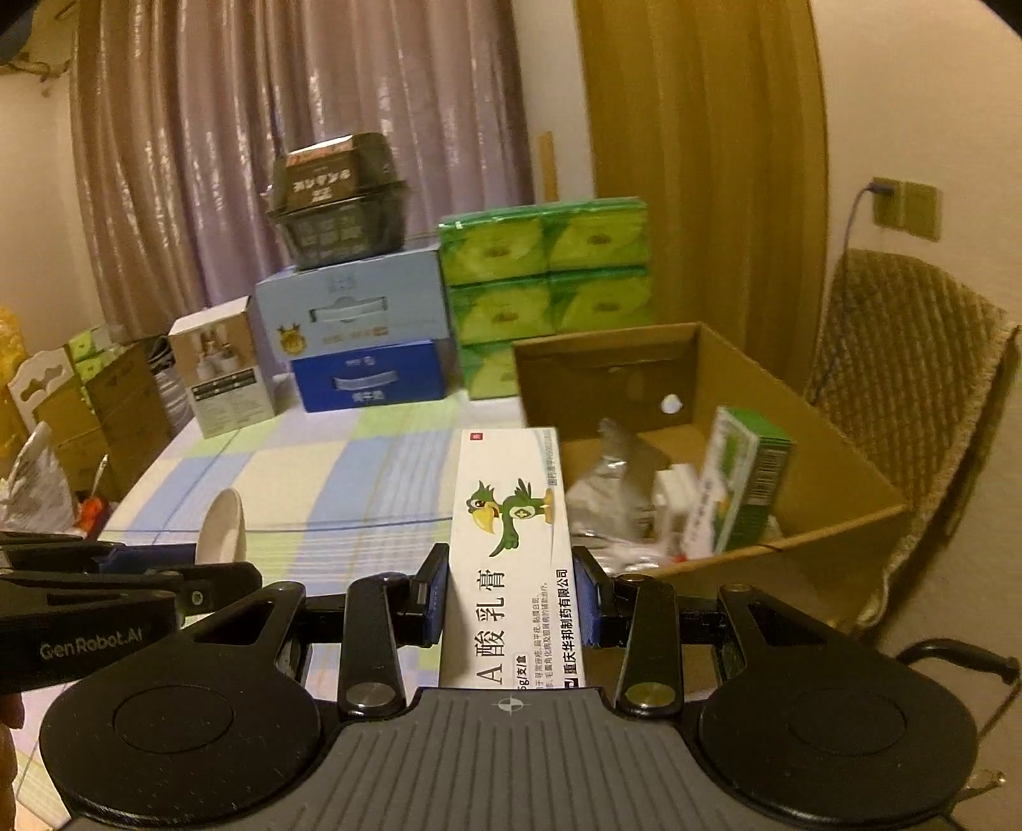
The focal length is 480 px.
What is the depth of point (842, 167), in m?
0.652
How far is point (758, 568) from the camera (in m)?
0.210
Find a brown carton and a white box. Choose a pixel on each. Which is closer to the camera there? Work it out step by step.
Brown carton: pixel (849, 506), depth ≈ 26.8 cm
White box: pixel (512, 604), depth ≈ 12.2 cm
Comparison: 12.2 < 26.8
Closer to the camera: white box
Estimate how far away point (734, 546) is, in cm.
28.3
